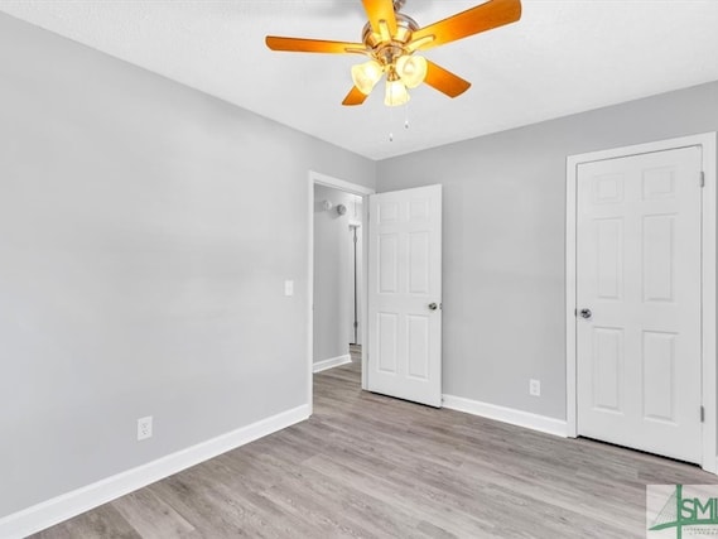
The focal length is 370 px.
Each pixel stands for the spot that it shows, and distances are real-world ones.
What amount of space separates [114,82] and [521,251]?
2.99 meters

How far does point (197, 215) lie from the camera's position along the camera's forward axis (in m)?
2.53

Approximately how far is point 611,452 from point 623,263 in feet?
4.31

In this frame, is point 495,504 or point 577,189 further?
point 577,189

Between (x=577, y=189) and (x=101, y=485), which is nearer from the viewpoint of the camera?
(x=101, y=485)

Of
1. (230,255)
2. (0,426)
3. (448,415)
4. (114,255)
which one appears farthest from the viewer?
(448,415)

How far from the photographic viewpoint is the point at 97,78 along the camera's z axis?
2.10m

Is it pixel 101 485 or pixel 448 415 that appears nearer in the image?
pixel 101 485

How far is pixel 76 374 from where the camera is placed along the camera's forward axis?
2.01 m

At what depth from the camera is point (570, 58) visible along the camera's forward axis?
2064 mm

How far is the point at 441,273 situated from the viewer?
3.41 metres

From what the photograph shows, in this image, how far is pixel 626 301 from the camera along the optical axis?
8.40ft

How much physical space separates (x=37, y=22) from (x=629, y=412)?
4.14 m

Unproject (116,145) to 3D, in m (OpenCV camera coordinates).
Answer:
(-1.36, -0.70, 2.16)

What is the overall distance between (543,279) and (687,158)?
119 cm

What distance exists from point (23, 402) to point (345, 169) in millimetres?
2819

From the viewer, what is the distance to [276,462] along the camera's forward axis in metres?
2.47

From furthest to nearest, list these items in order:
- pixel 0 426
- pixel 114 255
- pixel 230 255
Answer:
pixel 230 255 > pixel 114 255 > pixel 0 426

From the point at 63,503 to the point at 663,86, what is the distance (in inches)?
165

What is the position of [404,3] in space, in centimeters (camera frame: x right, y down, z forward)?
(20, -115, 162)

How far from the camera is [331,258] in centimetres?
500

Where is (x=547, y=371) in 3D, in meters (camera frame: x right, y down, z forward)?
(1.49, 0.80, 2.90)

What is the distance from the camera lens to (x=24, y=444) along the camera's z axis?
6.06ft
